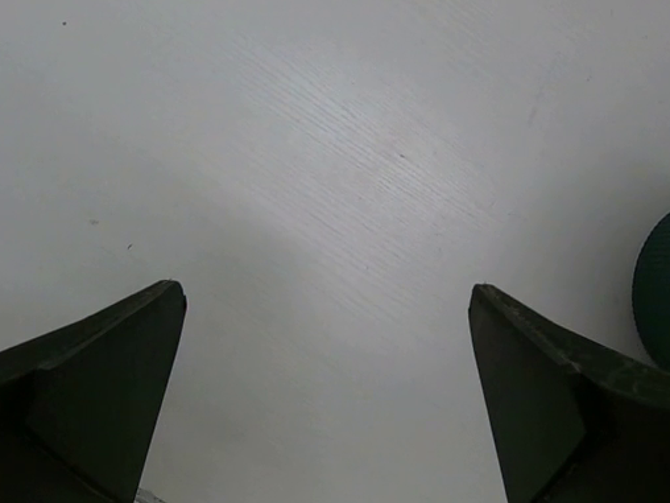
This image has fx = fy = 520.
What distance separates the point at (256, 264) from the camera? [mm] Approximately 364 mm.
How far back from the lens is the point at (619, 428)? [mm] Approximately 69 mm.
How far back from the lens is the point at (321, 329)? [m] Approximately 0.373 m.
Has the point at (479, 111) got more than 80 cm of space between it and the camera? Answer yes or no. No.
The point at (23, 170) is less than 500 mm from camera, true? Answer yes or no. Yes.
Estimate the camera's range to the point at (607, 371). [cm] Approximately 8.3 cm.
